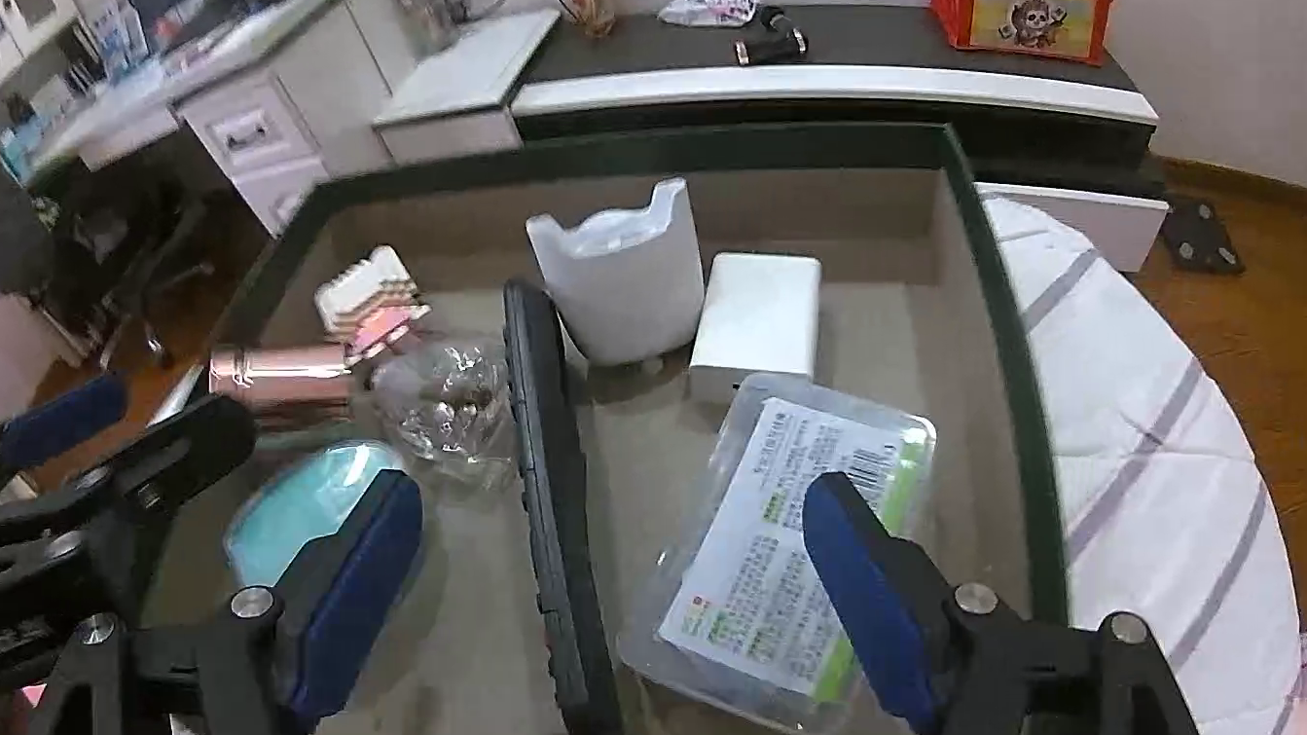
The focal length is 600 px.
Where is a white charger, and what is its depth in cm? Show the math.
Pixel: (763, 302)
Edge pixels: (698, 325), (817, 333)
Apparent size = sqrt((817 - 698)^2 + (333 - 325)^2) = 119 px
Physical size ≈ 3.9 cm
Depth = focal length * physical size / apparent size = 600 * 3.9 / 119 = 19.7 cm
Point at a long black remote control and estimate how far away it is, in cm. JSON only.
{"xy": [552, 464], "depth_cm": 15.7}
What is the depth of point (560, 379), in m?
0.18
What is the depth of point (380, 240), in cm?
27.7
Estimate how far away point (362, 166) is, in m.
1.09
